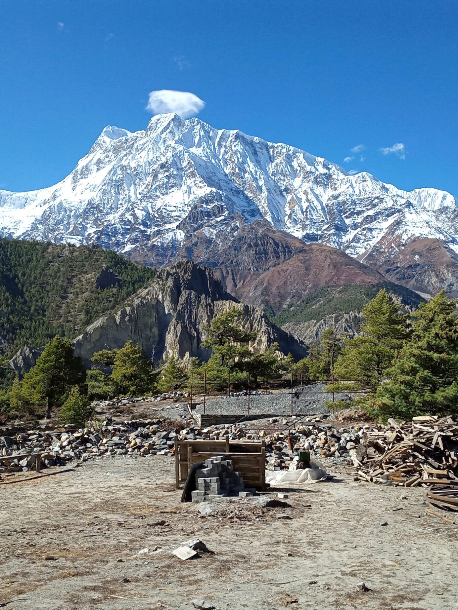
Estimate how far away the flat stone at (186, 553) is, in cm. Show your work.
Opposite edges: (175, 556), (196, 550)
Real size ~ 29.4 cm
Size in pixels = sqrt((196 - 175)**2 + (556 - 550)**2) = 22 px
Focal length ~ 690 px
Distance from the camera = focal length * real size / size in pixels = 690 * 29.4 / 22 = 922.1 cm
